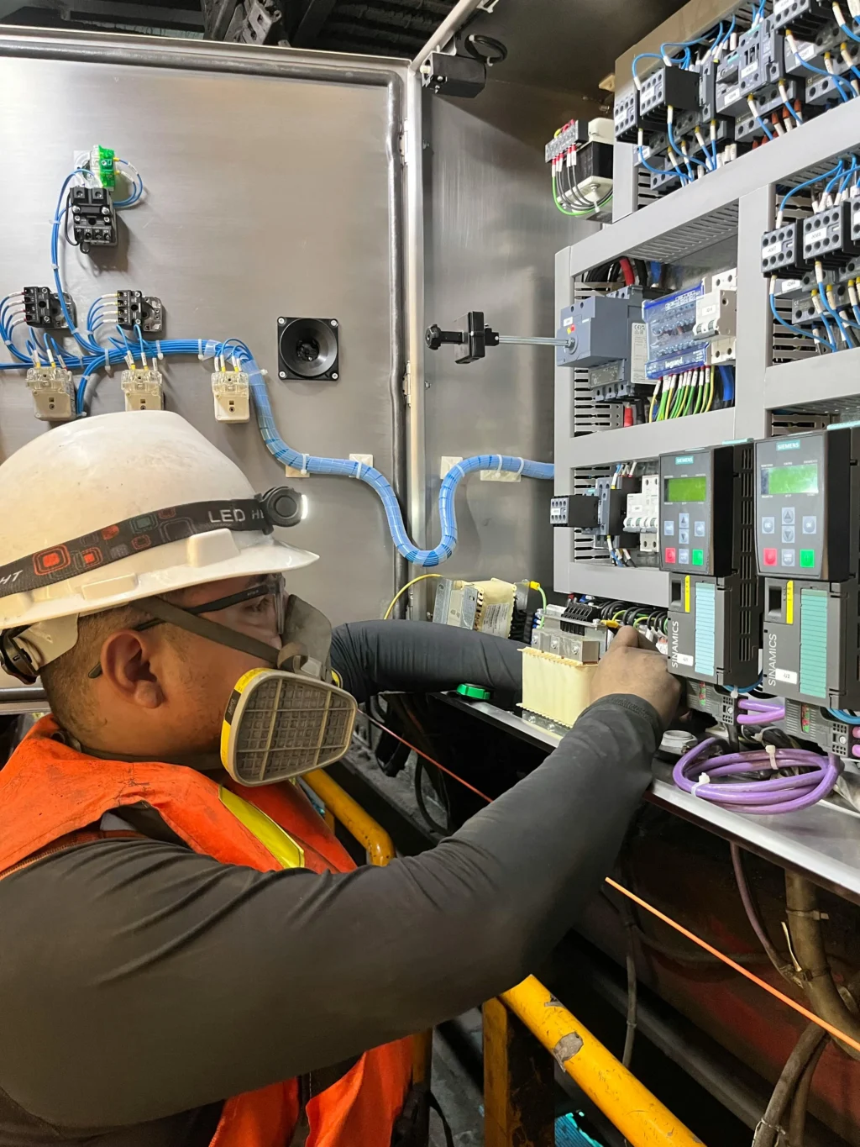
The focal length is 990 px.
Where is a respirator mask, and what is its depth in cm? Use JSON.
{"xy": [275, 695], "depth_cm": 87.5}
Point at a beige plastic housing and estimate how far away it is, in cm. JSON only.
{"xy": [555, 686], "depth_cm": 107.3}
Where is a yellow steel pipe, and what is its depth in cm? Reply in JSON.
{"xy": [352, 817], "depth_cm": 130.5}
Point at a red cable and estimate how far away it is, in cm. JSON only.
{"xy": [430, 760], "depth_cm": 138.0}
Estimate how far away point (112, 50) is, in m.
1.460
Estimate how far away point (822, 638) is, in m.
0.851
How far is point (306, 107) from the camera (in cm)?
154.4
